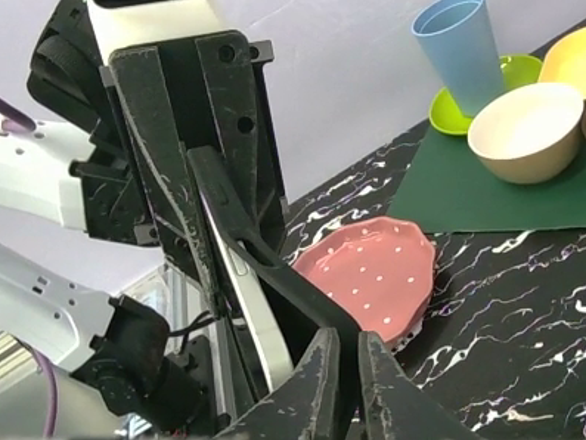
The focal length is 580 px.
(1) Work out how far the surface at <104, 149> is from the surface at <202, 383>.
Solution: distance from the surface at <104, 149> to the surface at <202, 383> is roughly 33.7 cm
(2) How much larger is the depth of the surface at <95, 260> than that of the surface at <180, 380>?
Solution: Measured from the camera, the surface at <95, 260> sits behind the surface at <180, 380> by 28.7 cm.
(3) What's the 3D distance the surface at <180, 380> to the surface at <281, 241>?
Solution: In the real scene, the surface at <180, 380> and the surface at <281, 241> are separated by 35.0 cm, point to point.
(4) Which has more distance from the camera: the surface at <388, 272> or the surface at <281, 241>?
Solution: For the surface at <281, 241> versus the surface at <388, 272>, the deeper object is the surface at <388, 272>.
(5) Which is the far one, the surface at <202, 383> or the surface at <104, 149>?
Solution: Between the surface at <202, 383> and the surface at <104, 149>, the one lying at greater depth is the surface at <202, 383>.
